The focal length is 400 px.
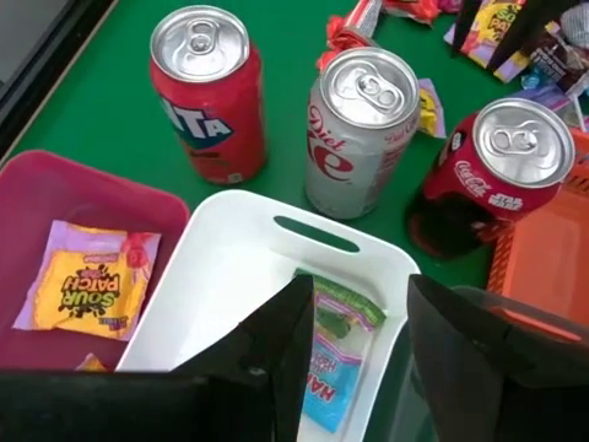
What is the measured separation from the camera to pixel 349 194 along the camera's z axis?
26.6 centimetres

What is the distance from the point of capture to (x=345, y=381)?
25.6 cm

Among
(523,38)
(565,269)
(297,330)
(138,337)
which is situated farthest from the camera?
(565,269)

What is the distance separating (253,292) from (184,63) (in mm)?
156

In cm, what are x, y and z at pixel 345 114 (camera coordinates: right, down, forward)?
(2.7, -5.6, 20.9)

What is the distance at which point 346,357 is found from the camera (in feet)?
0.854

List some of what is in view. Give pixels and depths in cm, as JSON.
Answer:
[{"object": "yellow packet", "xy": [86, 289], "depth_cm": 28.0}, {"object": "white bin", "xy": [232, 257], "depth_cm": 28.7}, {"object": "green-and-blue packet", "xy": [336, 338], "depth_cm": 26.4}]

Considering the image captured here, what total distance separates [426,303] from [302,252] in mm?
187

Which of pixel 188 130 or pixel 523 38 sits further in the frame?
pixel 523 38

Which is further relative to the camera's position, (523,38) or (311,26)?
(311,26)

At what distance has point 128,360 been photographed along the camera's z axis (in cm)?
20.7

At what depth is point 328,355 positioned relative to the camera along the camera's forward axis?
26.1cm

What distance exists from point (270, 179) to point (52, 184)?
0.156 metres

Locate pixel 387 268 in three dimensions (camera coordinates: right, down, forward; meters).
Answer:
(0.057, 0.029, 0.241)

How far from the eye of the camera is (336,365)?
259 millimetres

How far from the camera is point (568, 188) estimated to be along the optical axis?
323 millimetres

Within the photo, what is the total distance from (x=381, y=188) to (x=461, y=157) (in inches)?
2.75

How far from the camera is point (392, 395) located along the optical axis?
22.3cm
